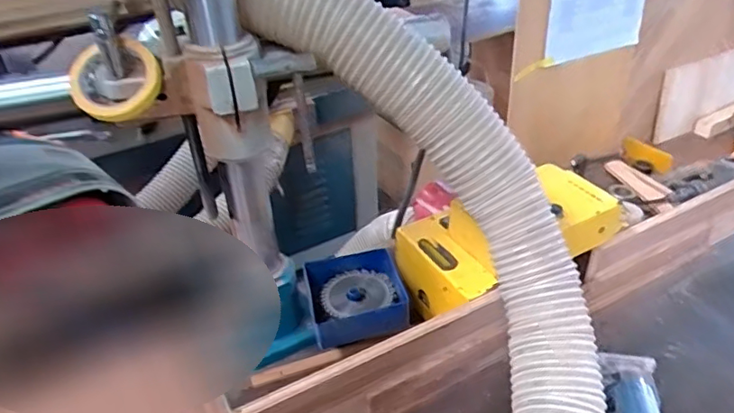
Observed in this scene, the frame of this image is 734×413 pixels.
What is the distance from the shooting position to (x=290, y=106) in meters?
1.510

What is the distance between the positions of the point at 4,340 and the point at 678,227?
44.36 inches

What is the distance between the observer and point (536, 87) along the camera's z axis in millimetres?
1212

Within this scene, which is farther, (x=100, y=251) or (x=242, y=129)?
(x=100, y=251)

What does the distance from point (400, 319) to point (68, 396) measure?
498 mm

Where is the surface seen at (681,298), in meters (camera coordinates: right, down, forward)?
(0.562, 0.164, 0.979)

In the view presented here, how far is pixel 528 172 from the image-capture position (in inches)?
27.10

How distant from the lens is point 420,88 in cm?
68.7

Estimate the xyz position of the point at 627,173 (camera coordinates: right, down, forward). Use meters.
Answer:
(0.582, -0.074, 1.226)

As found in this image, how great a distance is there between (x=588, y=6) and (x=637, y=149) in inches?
15.51

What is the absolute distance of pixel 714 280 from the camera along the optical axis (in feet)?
3.315

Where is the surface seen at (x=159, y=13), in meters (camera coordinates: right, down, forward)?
(-0.222, -0.207, 0.586)

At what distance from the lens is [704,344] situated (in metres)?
0.886

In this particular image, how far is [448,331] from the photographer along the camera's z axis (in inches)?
30.99

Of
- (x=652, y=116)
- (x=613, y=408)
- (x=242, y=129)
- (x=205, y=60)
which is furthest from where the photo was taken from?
(x=652, y=116)

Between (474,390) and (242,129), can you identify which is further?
(474,390)

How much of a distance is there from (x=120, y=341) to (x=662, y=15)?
1.302 m

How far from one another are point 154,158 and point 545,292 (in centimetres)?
100.0

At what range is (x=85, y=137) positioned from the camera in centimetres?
127.8

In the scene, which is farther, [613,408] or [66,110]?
[613,408]

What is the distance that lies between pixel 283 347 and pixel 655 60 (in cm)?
108.3

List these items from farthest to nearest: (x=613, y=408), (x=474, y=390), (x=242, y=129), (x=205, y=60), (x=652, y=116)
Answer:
(x=652, y=116)
(x=474, y=390)
(x=613, y=408)
(x=242, y=129)
(x=205, y=60)

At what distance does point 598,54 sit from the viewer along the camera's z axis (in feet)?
3.985
